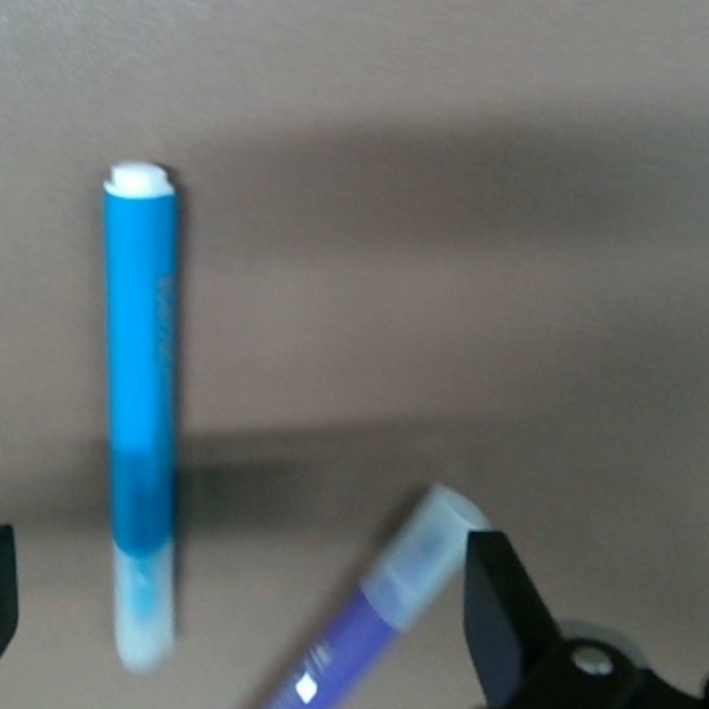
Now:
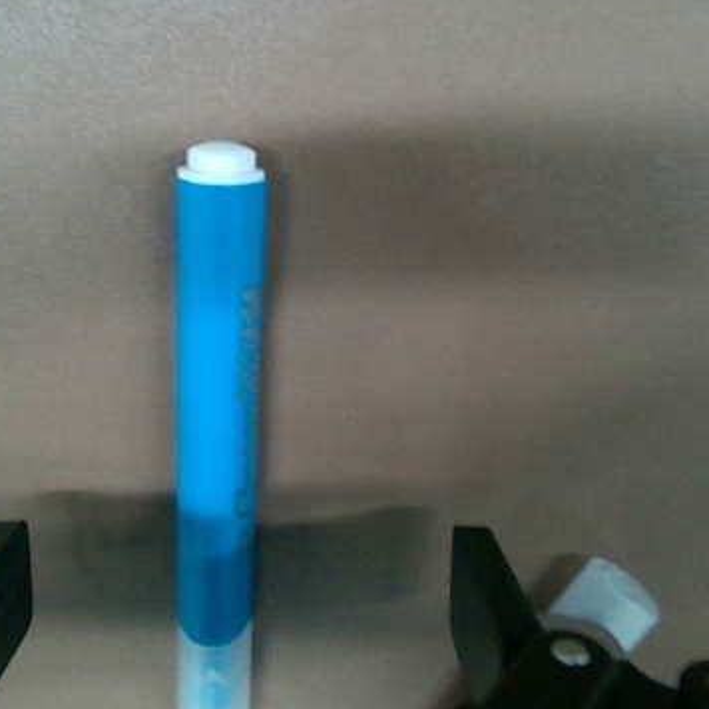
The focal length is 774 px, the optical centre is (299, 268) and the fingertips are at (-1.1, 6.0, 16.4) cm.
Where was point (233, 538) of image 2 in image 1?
[154, 474]
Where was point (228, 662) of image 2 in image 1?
[153, 570]
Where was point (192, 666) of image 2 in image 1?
[124, 573]
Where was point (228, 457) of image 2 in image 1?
[149, 410]
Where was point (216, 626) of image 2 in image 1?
[142, 542]
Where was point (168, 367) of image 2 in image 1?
[103, 339]
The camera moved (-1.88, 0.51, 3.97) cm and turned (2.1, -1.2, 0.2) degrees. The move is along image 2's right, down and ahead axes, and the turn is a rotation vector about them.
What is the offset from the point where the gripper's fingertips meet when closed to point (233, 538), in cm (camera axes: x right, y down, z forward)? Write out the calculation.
In image 1: (154, 474)
Lens distortion: small
Corrected for the turn = (154, 474) rotated by (-2.1, 1.2, -0.2) degrees = (170, 504)
Shift in x = 170 - 233 = -63 px
Pixels from centre = 170 - 299 = -129 px
Depth = (focal length · move right - pixels from centre · move ahead) / shift = (774 · (-1.88) - (-129) · 3.97) / (-63) = (-1455.12 - (-512.13)) / (-63) = -942.99 / (-63) = 15.0 cm
Right of the camera = (x - centre x) · depth / focal length = (233 - 299) · 15.0 / 774 = -1.3 cm
Down from the camera = (y - centre y) · depth / focal length = (538 - 268) · 15.0 / 774 = 5.2 cm
From the fingertips = (right, down, depth) - fingertips = (-1.3, 5.2, 15.0) - (-1.1, 6.0, 16.4) = (-0.2, -0.8, -1.4) cm
Would closing now pinch that exact spot? yes
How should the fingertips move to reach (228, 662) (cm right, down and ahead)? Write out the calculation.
In image 1: (153, 570)
Lens distortion: small
Corrected for the turn = (153, 570) rotated by (-2.1, 1.2, -0.2) degrees = (169, 602)
Shift in y = 602 - 662 = -60 px
Pixels from centre = 602 - 268 = 334 px
Depth = (focal length · move down - pixels from centre · move ahead) / shift = (774 · 0.51 - 334 · 3.97) / (-60) = (394.74 - 1325.98) / (-60) = -931.24 / (-60) = 15.5 cm
Right of the camera = (x - centre x) · depth / focal length = (228 - 299) · 15.5 / 774 = -1.4 cm
Down from the camera = (y - centre y) · depth / focal length = (662 - 268) · 15.5 / 774 = 7.9 cm
From the fingertips = (right, down, depth) - fingertips = (-1.4, 7.9, 15.5) - (-1.1, 6.0, 16.4) = (-0.3, 1.9, -0.9) cm
Would closing now pinch that exact spot? no
